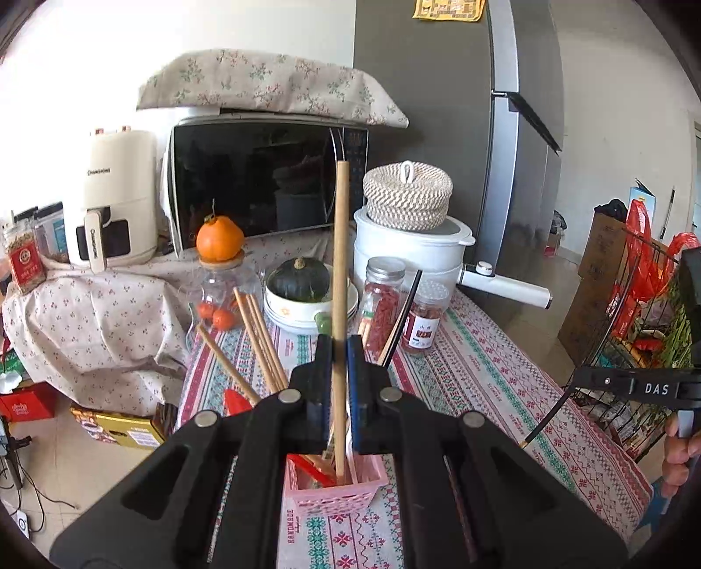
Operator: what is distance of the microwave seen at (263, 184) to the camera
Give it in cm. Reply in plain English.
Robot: In camera coordinates, the microwave seen at (263, 184) has a depth of 51.0 cm.
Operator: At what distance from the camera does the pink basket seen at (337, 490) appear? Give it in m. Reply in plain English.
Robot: Along the camera's viewing axis, the pink basket seen at (337, 490) is 0.147 m out.
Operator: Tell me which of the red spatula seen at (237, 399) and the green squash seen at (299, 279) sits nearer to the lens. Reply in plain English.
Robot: Of the red spatula seen at (237, 399) and the green squash seen at (299, 279), the lower depth value goes to the red spatula.
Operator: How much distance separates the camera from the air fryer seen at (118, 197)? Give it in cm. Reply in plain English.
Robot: The air fryer seen at (118, 197) appears at a camera distance of 37.6 cm.
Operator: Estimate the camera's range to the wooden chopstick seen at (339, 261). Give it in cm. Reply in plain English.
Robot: From where the picture was taken, the wooden chopstick seen at (339, 261) is about 14.1 cm away.
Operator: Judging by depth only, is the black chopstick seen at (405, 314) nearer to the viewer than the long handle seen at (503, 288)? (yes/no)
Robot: Yes.
